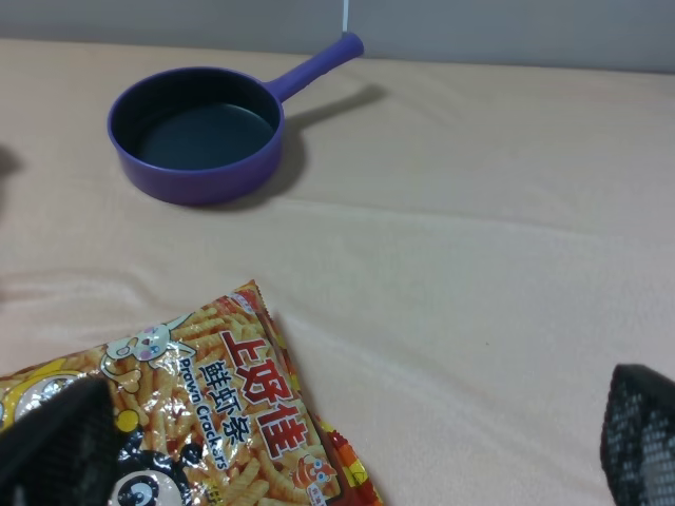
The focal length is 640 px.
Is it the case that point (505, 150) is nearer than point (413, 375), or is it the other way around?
point (413, 375)

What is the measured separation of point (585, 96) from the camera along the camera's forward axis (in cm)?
63.2

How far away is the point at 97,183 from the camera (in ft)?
1.720

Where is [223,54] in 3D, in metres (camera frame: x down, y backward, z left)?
(-0.202, -0.651, 0.118)

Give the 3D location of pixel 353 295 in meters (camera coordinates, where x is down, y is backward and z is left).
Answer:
(0.030, -0.462, -0.010)

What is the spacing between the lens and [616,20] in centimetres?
62.2

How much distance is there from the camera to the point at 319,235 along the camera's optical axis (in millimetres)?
498

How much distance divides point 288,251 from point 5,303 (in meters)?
0.198

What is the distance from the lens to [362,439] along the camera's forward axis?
392mm

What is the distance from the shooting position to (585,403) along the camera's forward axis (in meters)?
0.415

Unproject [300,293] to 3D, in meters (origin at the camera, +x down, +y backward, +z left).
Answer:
(0.028, -0.461, 0.029)

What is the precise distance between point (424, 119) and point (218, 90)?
189 mm

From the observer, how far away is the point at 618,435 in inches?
4.28

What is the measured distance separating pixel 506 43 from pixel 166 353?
0.473m

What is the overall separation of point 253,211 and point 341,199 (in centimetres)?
7.2

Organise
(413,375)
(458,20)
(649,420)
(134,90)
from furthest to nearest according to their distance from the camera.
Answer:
(458,20), (134,90), (413,375), (649,420)

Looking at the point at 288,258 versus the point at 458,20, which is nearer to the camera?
the point at 288,258

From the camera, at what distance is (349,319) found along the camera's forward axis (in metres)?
0.448

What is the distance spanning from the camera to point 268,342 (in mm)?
375

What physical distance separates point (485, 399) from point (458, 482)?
59 millimetres

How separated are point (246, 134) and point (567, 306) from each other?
0.987 feet

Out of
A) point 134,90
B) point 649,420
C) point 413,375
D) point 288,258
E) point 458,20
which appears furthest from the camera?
point 458,20

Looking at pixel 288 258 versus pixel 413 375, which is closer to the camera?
pixel 413 375
